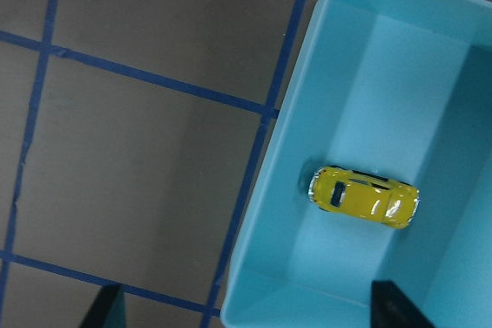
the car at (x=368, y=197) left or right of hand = right
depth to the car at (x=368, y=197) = 40.0 centimeters
